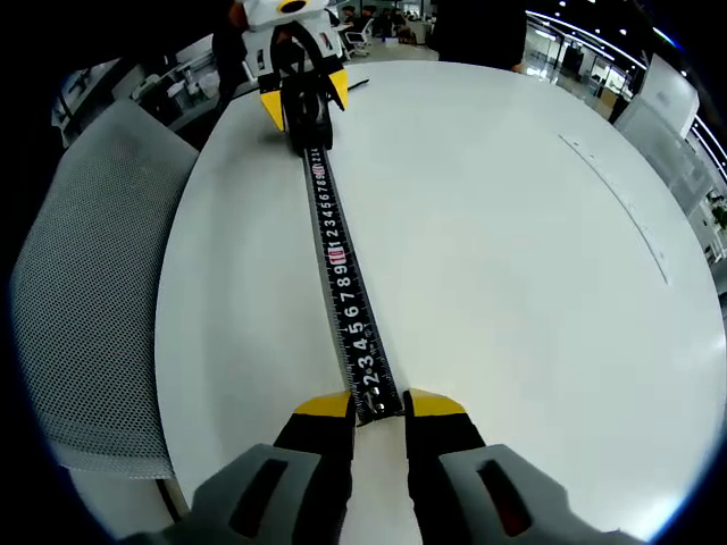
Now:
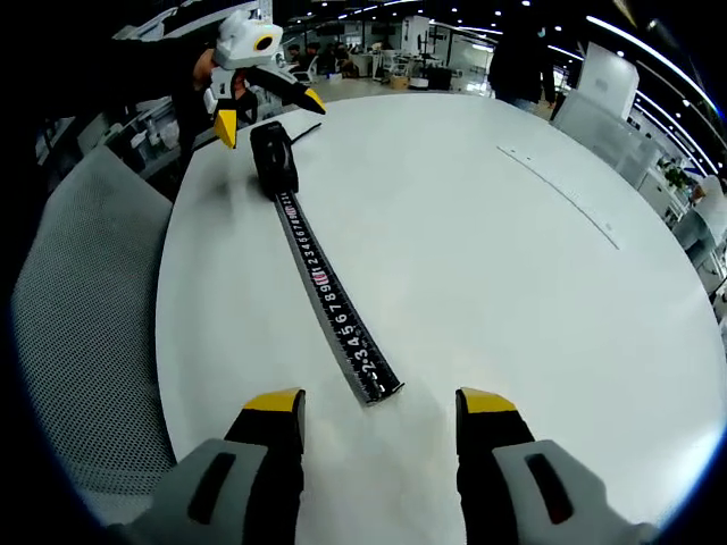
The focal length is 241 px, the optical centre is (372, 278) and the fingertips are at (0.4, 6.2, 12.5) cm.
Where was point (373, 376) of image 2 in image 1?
[374, 392]
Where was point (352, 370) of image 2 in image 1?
[351, 379]
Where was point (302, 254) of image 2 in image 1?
[321, 223]
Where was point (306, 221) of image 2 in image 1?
[333, 184]
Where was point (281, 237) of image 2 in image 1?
[303, 199]
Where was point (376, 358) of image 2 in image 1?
[382, 370]
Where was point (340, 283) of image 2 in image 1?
[358, 265]
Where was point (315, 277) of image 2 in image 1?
[330, 254]
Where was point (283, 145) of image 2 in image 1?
[317, 97]
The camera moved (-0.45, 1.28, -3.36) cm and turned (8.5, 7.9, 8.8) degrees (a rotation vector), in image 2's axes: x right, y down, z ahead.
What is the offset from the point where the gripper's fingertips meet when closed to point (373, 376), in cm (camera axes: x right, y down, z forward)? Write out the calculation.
Same point in image 1: (374, 392)
Lens distortion: small
Corrected for the turn = (374, 392) rotated by (-8.5, -7.9, -8.8) degrees = (361, 441)
Shift in y = 441 − 376 = 65 px
Pixels from centre = 441 − 278 = 163 px
Depth = (focal length × move down − pixels from centre × move ahead) ÷ shift = (241 × 1.28 − 163 × (-3.36)) ÷ 65 = (308.48 − (-547.68)) ÷ 65 = 856.16 ÷ 65 = 13.2 cm
Right of the camera ≈ 0.0 cm
Down from the camera ≈ 5.7 cm
Offset = (right, down, depth) − fingertips = (0.0, 5.7, 13.2) − (0.4, 6.2, 12.5) = (-0.4, -0.5, 0.7) cm
If I closed now, would that point be between the fingertips? maybe
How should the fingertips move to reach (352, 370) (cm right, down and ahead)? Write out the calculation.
Same point in image 1: (351, 379)
Lens distortion: small
Corrected for the turn = (351, 379) rotated by (-8.5, -7.9, -8.8) degrees = (334, 431)
Shift in y = 431 − 370 = 61 px
Pixels from centre = 431 − 278 = 153 px
Depth = (focal length × move down − pixels from centre × move ahead) ÷ shift = (241 × 1.28 − 153 × (-3.36)) ÷ 61 = (308.48 − (-514.08)) ÷ 61 = 822.56 ÷ 61 = 13.5 cm
Right of the camera ≈ -1.2 cm
Down from the camera ≈ 5.4 cm
Offset = (right, down, depth) − fingertips = (-1.2, 5.4, 13.5) − (0.4, 6.2, 12.5) = (-1.6, -0.8, 1.0) cm
If I closed now, would that point be between the fingertips? maybe
